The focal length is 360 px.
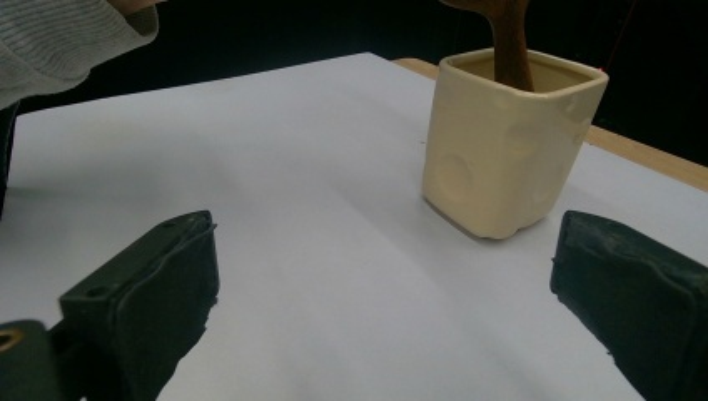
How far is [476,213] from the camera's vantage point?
0.793ft

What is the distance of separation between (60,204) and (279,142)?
189 millimetres

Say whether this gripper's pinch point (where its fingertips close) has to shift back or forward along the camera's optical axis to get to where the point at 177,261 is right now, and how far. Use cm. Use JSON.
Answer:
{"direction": "back", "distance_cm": 4.0}

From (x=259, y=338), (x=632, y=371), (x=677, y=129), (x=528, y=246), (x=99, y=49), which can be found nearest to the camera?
(x=632, y=371)

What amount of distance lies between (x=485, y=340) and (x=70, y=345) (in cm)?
18.8

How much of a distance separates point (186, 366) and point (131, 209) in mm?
155

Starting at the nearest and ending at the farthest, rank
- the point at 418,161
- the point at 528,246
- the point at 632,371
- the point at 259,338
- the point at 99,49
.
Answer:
1. the point at 632,371
2. the point at 259,338
3. the point at 99,49
4. the point at 528,246
5. the point at 418,161

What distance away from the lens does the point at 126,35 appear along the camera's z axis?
221 millimetres

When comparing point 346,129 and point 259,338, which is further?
point 346,129

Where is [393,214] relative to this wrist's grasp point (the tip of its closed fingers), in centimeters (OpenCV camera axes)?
(2.2, 0.5, 16.9)

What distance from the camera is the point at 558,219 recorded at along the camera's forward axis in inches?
10.93

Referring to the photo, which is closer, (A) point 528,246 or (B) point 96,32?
(B) point 96,32

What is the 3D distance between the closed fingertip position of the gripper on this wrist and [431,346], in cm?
11.2

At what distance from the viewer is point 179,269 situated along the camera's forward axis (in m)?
0.07

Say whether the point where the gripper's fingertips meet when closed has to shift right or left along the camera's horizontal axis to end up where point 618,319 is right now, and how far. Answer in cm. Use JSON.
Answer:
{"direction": "right", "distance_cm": 4.3}

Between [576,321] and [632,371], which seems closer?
[632,371]

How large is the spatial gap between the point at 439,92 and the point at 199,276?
198mm

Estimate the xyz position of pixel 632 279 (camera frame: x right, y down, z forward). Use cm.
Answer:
(5.2, 1.5, 6.7)

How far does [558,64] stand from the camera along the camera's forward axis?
0.24 m

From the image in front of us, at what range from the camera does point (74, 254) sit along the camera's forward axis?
0.24m

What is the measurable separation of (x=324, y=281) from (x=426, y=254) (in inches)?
2.83

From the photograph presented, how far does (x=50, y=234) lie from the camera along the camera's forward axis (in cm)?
25.9

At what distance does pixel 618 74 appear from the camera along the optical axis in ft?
5.16

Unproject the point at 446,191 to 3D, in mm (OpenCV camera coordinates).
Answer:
(66, -6, 259)

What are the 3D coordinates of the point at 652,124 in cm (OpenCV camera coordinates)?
(114.8, -29.1, 138.4)

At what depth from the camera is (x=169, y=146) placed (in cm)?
36.2

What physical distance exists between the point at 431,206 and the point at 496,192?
0.07m
